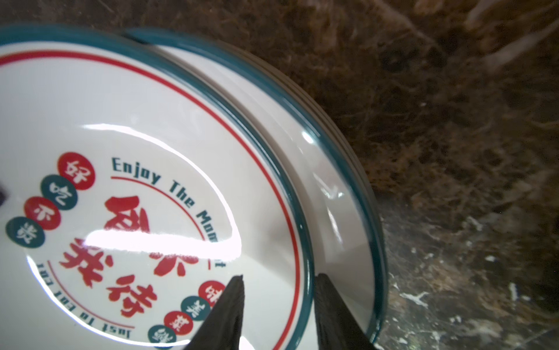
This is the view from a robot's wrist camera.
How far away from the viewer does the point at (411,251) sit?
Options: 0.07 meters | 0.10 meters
0.10 meters
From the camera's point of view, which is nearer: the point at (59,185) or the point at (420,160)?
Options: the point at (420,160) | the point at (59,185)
the point at (420,160)
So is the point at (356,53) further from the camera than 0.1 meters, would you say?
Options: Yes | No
No
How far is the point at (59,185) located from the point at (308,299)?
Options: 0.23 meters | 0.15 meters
0.15 meters
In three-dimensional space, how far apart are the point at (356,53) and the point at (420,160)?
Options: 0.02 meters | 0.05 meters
0.05 meters
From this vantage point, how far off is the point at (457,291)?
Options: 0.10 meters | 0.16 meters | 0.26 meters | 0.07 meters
0.10 meters
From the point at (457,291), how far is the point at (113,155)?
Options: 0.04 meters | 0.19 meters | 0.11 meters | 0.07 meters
0.19 meters
